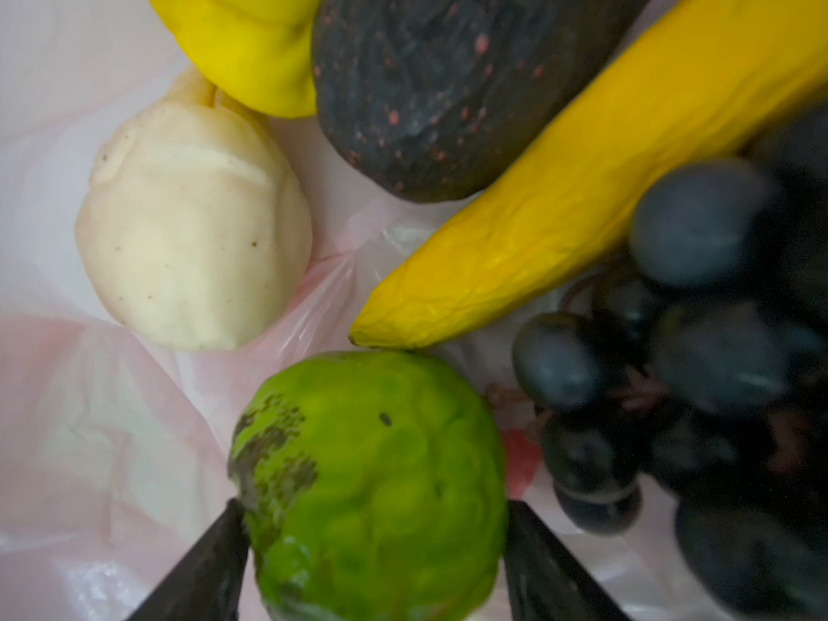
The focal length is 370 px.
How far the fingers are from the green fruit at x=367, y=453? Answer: Right now, the green fruit at x=367, y=453 is 32 mm from the gripper tips.
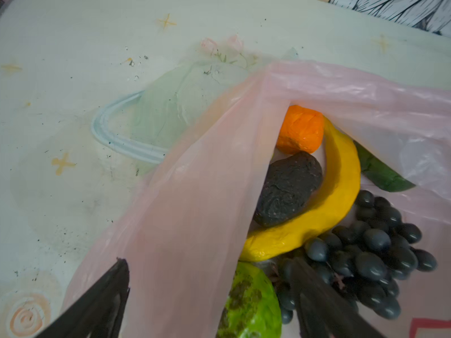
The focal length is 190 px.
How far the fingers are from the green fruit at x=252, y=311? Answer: Right now, the green fruit at x=252, y=311 is 62 mm from the gripper tips.
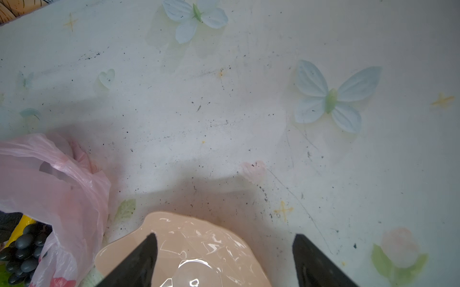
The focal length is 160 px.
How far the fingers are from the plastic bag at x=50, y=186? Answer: Right now, the plastic bag at x=50, y=186 is 245 mm from the gripper tips.
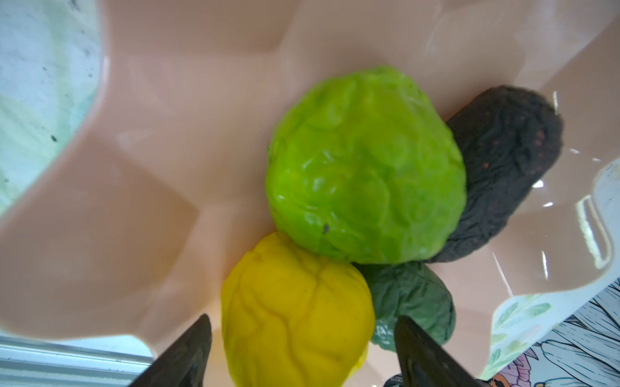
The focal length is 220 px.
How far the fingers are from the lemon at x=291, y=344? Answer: Right now, the lemon at x=291, y=344 is 30 mm from the gripper tips.
